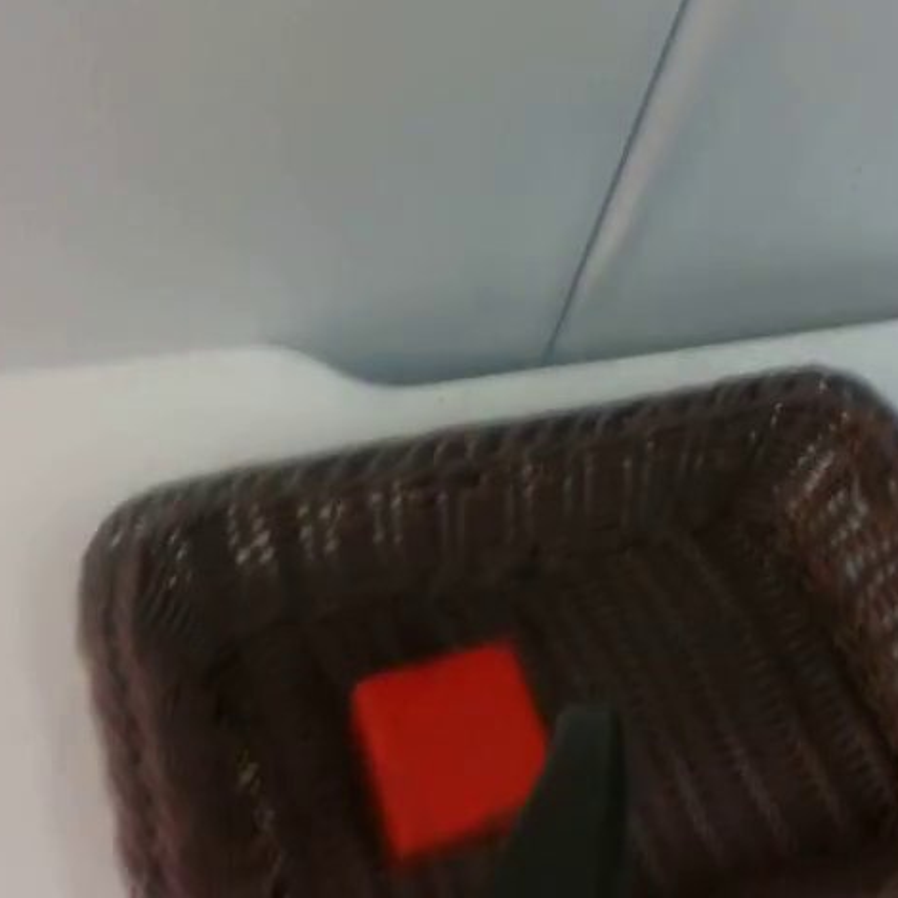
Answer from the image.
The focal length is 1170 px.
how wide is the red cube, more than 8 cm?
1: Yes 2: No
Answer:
2: No
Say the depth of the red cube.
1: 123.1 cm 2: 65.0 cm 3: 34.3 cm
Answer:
3: 34.3 cm
